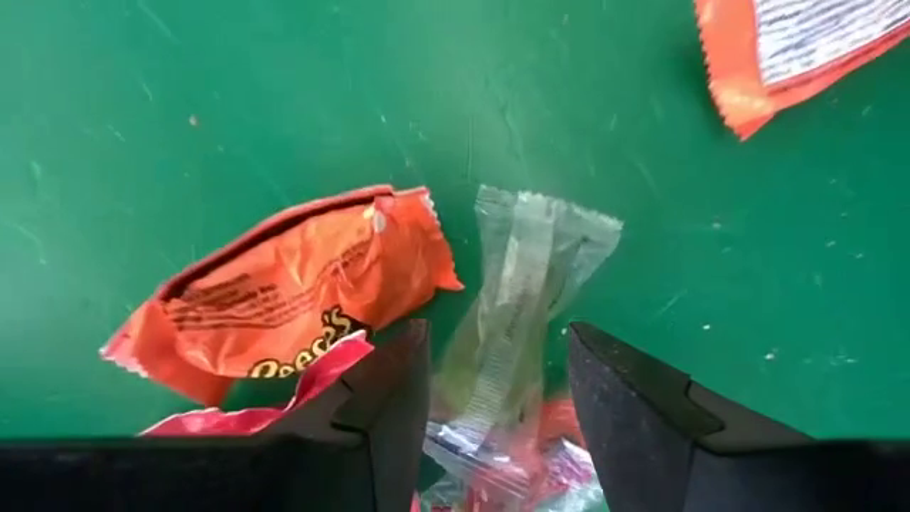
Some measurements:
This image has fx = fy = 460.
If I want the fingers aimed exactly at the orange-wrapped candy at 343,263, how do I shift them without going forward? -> left 0.037 m; up 0.018 m
